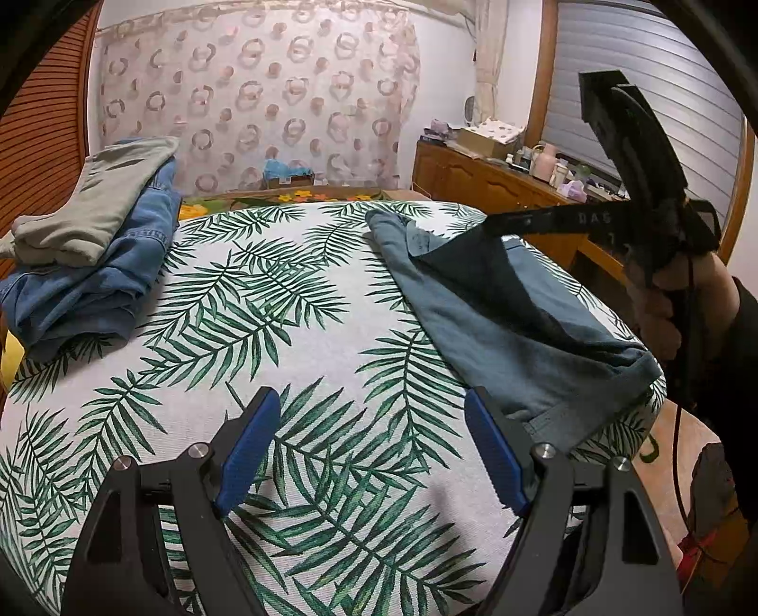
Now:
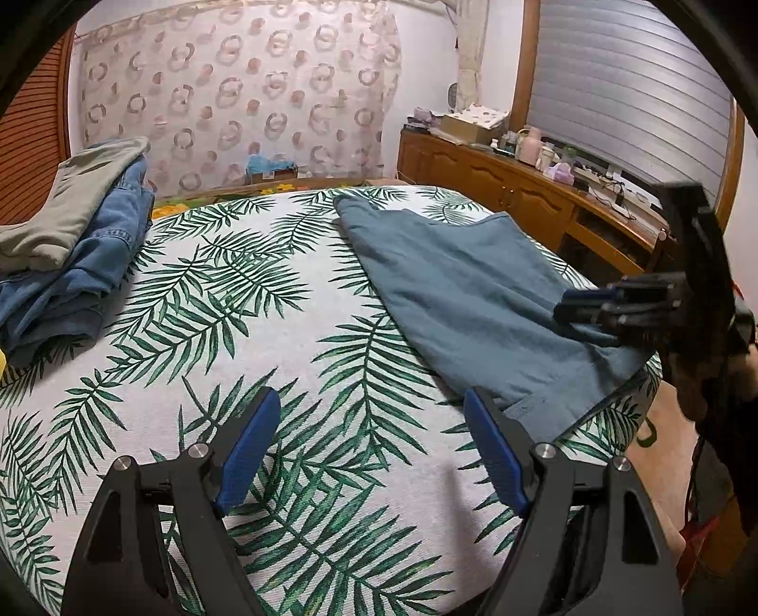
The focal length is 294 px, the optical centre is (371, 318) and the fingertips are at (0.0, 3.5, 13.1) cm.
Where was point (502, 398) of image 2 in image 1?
[529, 409]
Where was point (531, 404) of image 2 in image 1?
[553, 416]
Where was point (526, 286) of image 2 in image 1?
[545, 307]
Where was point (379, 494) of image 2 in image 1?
[421, 494]
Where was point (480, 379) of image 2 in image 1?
[508, 392]
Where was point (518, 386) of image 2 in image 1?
[541, 400]
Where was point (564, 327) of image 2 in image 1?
[580, 346]
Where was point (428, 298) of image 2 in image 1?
[458, 316]
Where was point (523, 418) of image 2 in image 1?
[546, 428]
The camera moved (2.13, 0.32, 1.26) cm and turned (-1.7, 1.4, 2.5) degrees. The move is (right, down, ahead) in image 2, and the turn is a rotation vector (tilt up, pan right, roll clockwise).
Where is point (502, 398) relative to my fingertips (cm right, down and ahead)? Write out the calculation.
Match in image 1: (529, 409)
Lens distortion: too large to triangulate
Depth by eye ≈ 14.6 cm
Right of the camera ≈ 7.2 cm
Down from the camera ≈ 4.4 cm
From the fingertips = (right, down, depth) - fingertips = (7.2, 4.4, 14.6) - (0.0, 3.5, 13.1) = (7.2, 0.9, 1.5) cm
Between the fingers? no
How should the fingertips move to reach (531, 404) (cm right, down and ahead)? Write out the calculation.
Match in image 1: (553, 416)
Lens distortion: too large to triangulate
Depth by eye ≈ 13.9 cm
Right of the camera ≈ 8.8 cm
Down from the camera ≈ 4.8 cm
From the fingertips = (right, down, depth) - fingertips = (8.8, 4.8, 13.9) - (0.0, 3.5, 13.1) = (8.8, 1.3, 0.8) cm
Between the fingers? no
